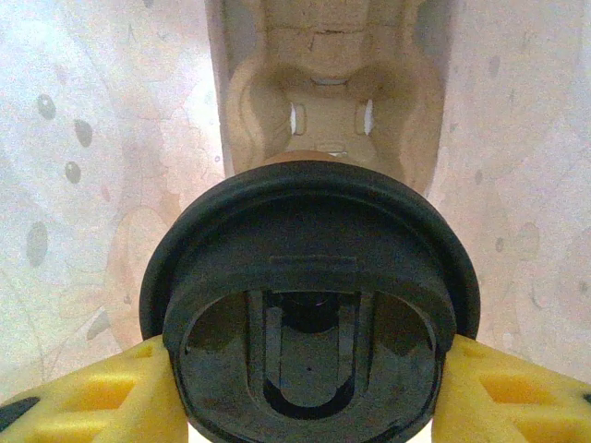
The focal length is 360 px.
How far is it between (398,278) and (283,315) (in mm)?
24

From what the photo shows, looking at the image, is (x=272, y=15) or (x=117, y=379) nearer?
(x=117, y=379)

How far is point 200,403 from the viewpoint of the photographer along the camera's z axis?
80 mm

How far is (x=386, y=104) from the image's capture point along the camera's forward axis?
193 millimetres

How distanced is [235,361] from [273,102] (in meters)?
0.140

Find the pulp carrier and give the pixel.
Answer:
(329, 92)

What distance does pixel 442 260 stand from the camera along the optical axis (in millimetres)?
84

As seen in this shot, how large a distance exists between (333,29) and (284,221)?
0.391 ft

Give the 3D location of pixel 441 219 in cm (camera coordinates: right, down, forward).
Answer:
(3.2, -0.1, 8.1)

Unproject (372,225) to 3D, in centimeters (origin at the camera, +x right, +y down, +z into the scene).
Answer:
(1.5, 0.1, 7.5)

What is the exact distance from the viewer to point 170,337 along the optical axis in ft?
0.238

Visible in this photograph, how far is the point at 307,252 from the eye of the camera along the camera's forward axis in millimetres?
67

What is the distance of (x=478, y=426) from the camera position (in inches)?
2.41

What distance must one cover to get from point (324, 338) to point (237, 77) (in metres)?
0.130

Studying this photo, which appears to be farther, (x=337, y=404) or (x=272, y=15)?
(x=272, y=15)

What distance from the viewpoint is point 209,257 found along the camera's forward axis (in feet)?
0.240

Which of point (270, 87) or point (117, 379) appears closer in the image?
point (117, 379)

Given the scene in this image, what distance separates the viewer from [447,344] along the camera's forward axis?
0.248 feet

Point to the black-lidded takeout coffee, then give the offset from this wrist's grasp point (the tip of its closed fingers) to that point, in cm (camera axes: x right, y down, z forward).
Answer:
(309, 232), offset (0.1, -3.3, -2.2)
